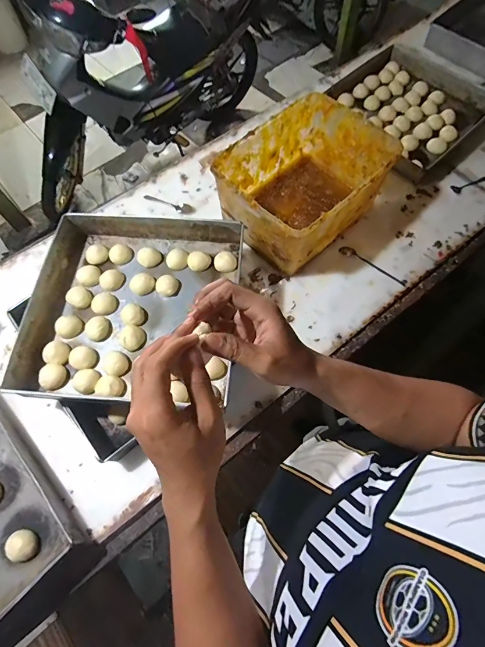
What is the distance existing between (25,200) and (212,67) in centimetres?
151.1

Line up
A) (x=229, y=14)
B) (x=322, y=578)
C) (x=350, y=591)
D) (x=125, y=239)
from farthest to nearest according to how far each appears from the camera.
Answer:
(x=229, y=14), (x=125, y=239), (x=322, y=578), (x=350, y=591)

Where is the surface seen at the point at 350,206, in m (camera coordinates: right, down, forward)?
(0.239, -0.258, 0.756)

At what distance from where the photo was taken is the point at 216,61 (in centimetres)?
224.8

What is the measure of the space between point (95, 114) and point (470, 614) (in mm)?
2324

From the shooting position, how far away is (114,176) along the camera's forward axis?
2.377m

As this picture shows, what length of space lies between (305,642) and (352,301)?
67.9 cm

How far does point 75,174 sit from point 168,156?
652 mm

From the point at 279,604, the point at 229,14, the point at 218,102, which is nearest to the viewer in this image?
the point at 279,604

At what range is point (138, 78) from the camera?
199.1cm

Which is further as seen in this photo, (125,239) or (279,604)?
(125,239)

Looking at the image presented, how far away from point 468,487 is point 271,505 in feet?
0.984

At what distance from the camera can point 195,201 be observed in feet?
3.191

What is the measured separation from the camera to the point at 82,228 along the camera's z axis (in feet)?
2.658

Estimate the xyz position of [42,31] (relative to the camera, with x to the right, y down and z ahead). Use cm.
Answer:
(-86.4, -125.7, 147.9)

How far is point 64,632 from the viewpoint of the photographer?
4.444 ft

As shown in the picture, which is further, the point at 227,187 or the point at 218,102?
the point at 218,102

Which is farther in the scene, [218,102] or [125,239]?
[218,102]

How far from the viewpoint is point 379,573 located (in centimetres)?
25.2

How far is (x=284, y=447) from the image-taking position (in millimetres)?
1538

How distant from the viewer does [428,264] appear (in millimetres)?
863

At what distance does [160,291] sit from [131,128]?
180.9cm

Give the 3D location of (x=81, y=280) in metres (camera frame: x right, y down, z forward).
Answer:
(-0.359, -0.095, 0.765)
